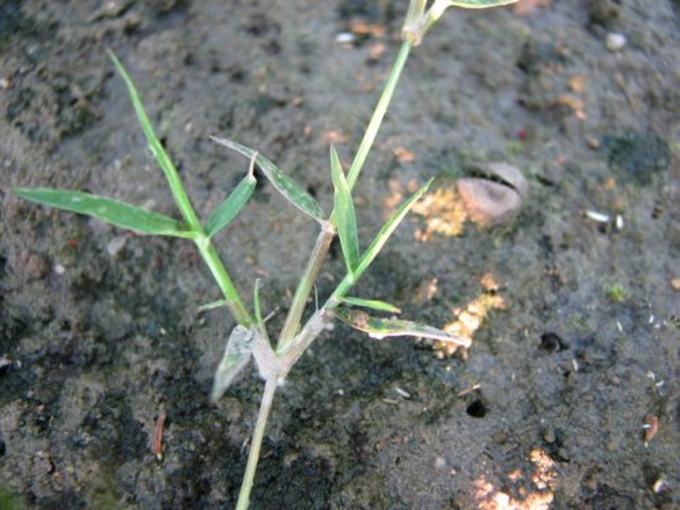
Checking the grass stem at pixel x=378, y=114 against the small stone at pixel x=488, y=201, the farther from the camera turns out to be the small stone.
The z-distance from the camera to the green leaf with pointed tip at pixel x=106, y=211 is 13.3 cm.
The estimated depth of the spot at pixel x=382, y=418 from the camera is 16.0 cm.
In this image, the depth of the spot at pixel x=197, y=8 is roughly 20.0 cm.
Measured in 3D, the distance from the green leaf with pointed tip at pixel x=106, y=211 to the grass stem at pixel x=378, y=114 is 3.9 cm.
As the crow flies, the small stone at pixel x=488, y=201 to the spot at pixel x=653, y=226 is 2.9 cm.
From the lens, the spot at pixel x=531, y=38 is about 20.2 cm away.
